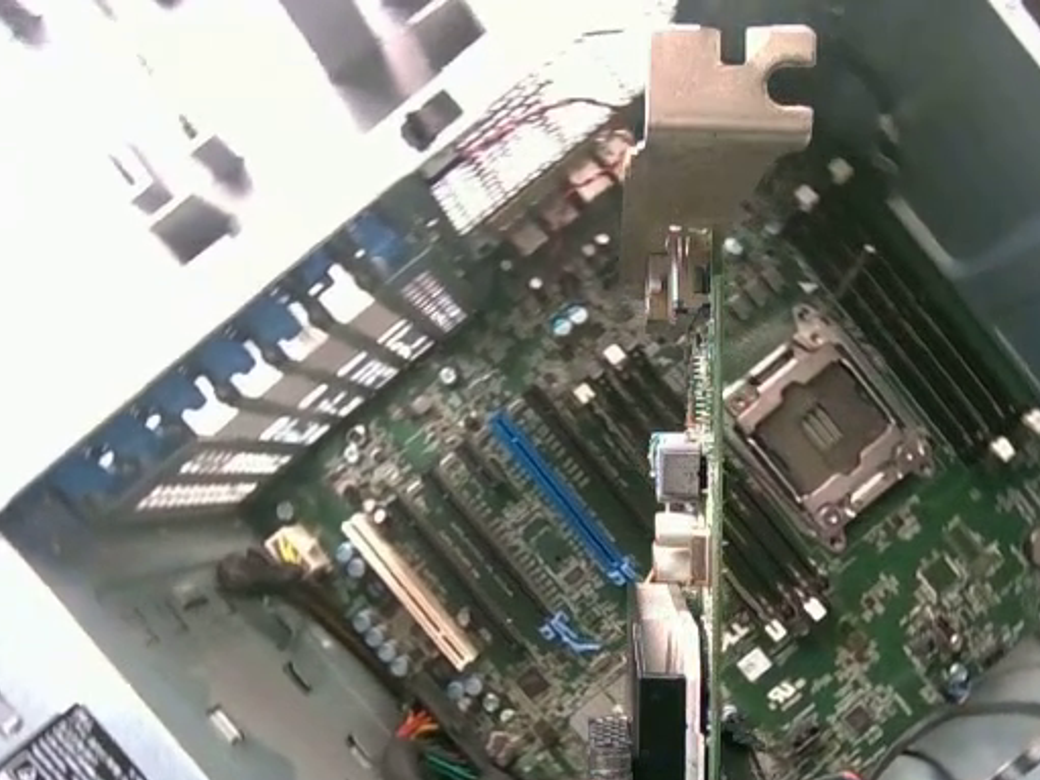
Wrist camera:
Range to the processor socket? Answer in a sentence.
The camera is separated from the processor socket by 379 millimetres.
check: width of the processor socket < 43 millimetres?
no
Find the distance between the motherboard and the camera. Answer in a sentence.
The estimated depth of the motherboard from the camera is 382 millimetres.
